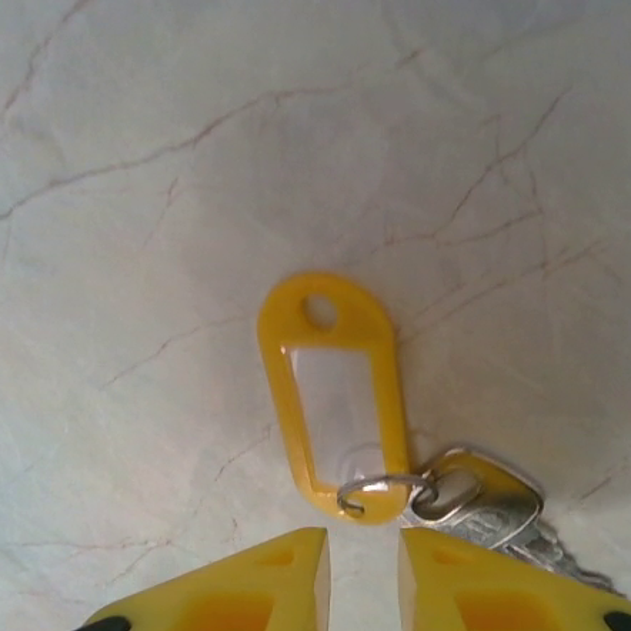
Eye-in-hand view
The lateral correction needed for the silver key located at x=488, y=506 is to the right.
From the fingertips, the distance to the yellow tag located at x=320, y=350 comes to 35 millimetres.
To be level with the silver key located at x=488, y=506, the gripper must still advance 6 millimetres.
